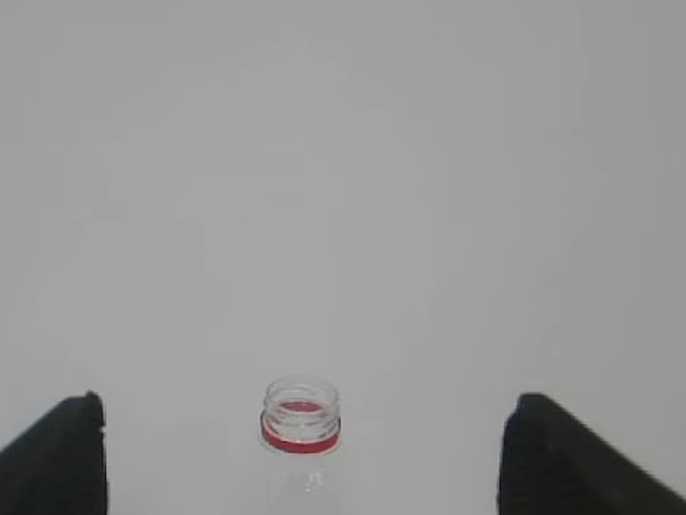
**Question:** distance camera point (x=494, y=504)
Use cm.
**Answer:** Maybe 49.0 cm.

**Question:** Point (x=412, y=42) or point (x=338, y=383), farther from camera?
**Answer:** The more distant is point (x=338, y=383).

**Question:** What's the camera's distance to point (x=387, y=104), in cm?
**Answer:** Its depth is about 41.5 cm.

